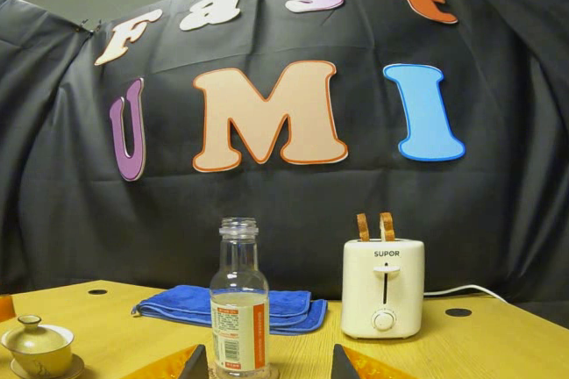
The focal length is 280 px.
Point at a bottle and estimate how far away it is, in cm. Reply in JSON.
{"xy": [238, 286], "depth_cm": 25.9}
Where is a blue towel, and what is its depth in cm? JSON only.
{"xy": [180, 303], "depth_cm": 51.8}
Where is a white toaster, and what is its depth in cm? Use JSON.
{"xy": [382, 264], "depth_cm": 36.7}
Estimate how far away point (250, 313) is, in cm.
25.4
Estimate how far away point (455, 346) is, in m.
0.304
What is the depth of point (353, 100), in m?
0.578
